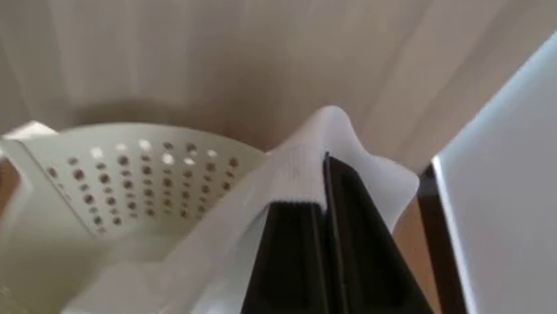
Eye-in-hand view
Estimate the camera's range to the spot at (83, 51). I'd say 72.3 centimetres.
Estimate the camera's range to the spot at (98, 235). I'd say 75.6 centimetres.
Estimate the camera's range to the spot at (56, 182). I'd say 61.1 centimetres.
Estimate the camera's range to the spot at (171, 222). I'd say 82.4 centimetres.
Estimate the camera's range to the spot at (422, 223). I'd say 103.2 centimetres.
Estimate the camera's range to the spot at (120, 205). I'd say 74.5 centimetres.
